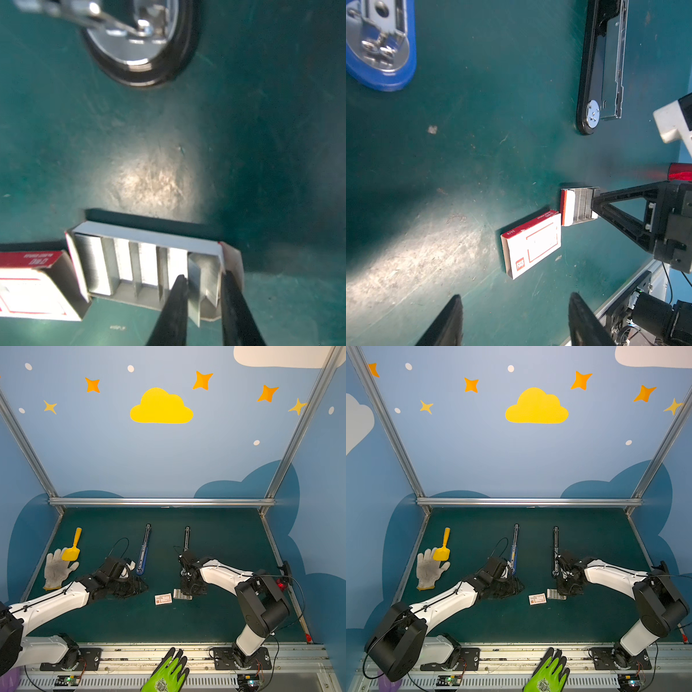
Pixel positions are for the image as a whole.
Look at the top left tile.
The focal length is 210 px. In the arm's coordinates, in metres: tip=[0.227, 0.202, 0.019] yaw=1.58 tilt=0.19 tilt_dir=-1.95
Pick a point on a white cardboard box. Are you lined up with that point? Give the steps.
White cardboard box: at (23, 293)
Where the gripper would land: (197, 283)
Error right in the picture ≈ -0.097 m
Error up in the picture ≈ -0.023 m
Picture right, in the arm's axes = (cos(yaw), sin(yaw)) = (cos(1.58), sin(1.58)) = (-0.009, 1.000)
Picture up, in the arm's axes = (-sin(yaw), cos(yaw)) = (-1.000, -0.009)
Move = error right × picture right + error up × picture up = -0.097 × (-0.009, 1.000) + (-0.023) × (-1.000, -0.009) = (0.024, -0.097) m
New position = tip + move = (0.227, 0.202) + (0.024, -0.097) = (0.251, 0.105) m
Length of the move = √(0.024² + (-0.097)²) = 0.100 m
Lined up (within 0.02 m)? 0.100 ≥ 0.02, so no
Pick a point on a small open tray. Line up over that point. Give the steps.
Small open tray: at (146, 233)
Where the gripper would land: (197, 283)
Error right in the picture ≈ -0.026 m
Error up in the picture ≈ 0.017 m
Picture right, in the arm's axes = (cos(yaw), sin(yaw)) = (cos(1.58), sin(1.58)) = (-0.009, 1.000)
Picture up, in the arm's axes = (-sin(yaw), cos(yaw)) = (-1.000, -0.009)
Move = error right × picture right + error up × picture up = -0.026 × (-0.009, 1.000) + 0.017 × (-1.000, -0.009) = (-0.017, -0.026) m
New position = tip + move = (0.227, 0.202) + (-0.017, -0.026) = (0.210, 0.176) m
Length of the move = √((-0.017)² + (-0.026)²) = 0.031 m
Lined up to begin with (within 0.02 m)? 0.031 ≥ 0.02, so no
